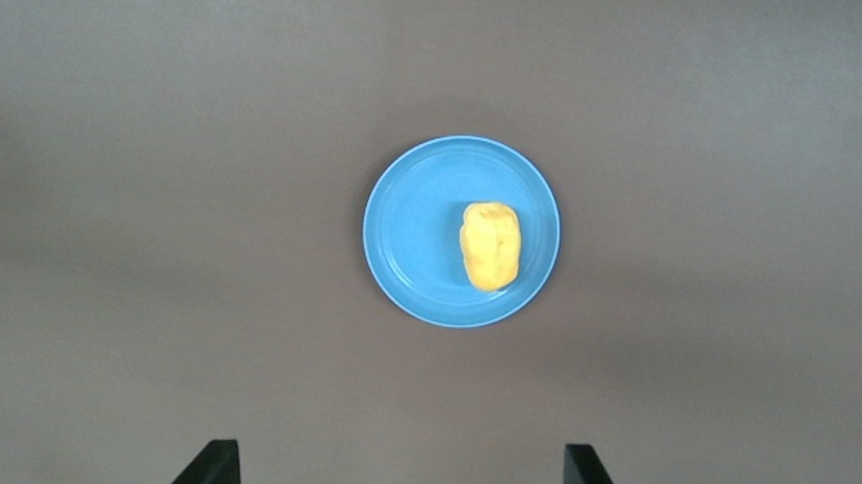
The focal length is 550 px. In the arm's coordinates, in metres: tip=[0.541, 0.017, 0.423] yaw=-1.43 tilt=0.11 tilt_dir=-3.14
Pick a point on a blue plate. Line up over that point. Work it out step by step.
Blue plate: at (421, 196)
Going straight down, the gripper lands at: (434, 221)
Gap right in the picture: about -0.012 m
Gap up in the picture: about 0.026 m
Picture right, in the arm's axes = (cos(yaw), sin(yaw)) = (cos(-1.43), sin(-1.43)) = (0.140, -0.990)
Picture up, in the arm's axes = (-sin(yaw), cos(yaw)) = (0.990, 0.140)
Move = gap right * picture right + gap up * picture up = -0.012 * (0.140, -0.990) + 0.026 * (0.990, 0.140) = (0.024, 0.016) m
Goal = tip + move = (0.541, 0.017) + (0.024, 0.016) = (0.565, 0.033) m
Distance to move = sqrt(0.024^2 + 0.016^2) = 0.029 m
Lined up before moving (within 0.02 m)? 0.029 >= 0.02, so no
